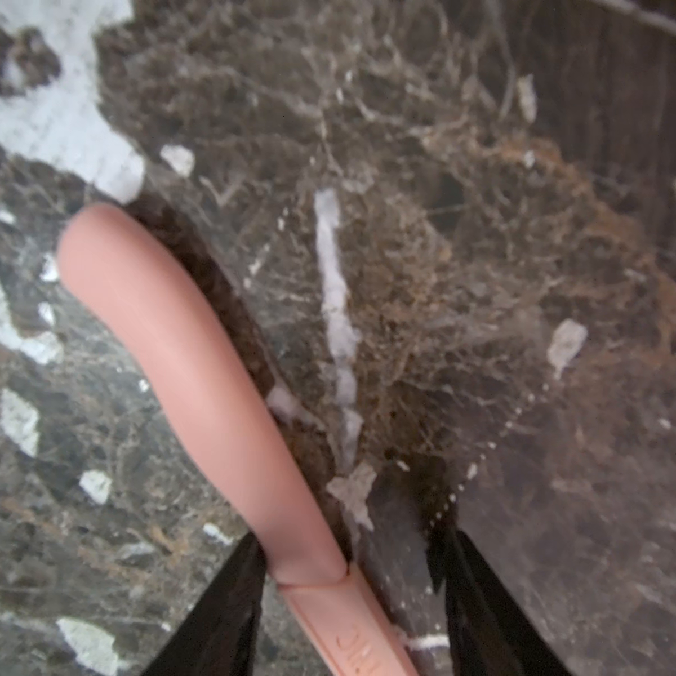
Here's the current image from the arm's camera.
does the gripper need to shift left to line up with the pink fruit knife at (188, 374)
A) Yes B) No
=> A
